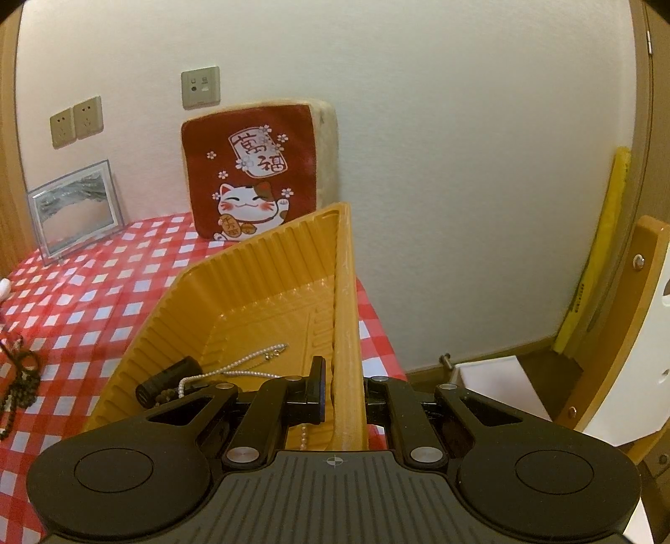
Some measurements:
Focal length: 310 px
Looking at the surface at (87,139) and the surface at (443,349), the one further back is the surface at (443,349).
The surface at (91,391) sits 24.4 cm from the camera.
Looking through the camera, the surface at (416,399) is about 8.2 cm away.
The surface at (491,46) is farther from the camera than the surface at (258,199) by 8.4 cm.
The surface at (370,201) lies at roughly 75.7 cm from the camera.
